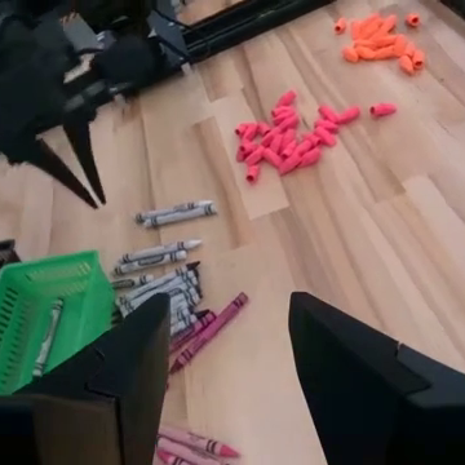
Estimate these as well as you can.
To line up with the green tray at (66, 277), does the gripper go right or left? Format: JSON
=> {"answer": "left"}
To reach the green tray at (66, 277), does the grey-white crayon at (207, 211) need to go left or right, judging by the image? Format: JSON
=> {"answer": "left"}
